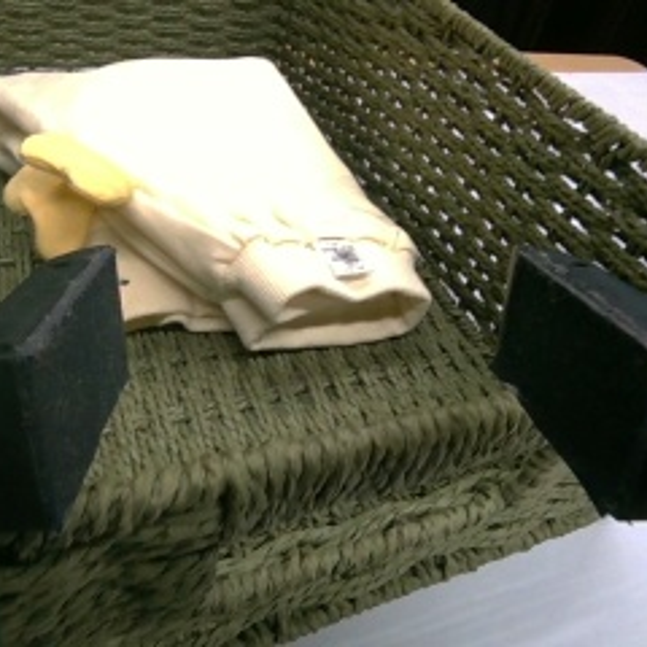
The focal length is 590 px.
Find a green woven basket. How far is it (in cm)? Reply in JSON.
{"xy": [316, 478], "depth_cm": 9.5}
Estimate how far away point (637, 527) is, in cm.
22.8
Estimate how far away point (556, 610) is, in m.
0.200
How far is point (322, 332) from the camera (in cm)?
24.9
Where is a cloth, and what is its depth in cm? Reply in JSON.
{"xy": [249, 217], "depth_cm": 23.0}
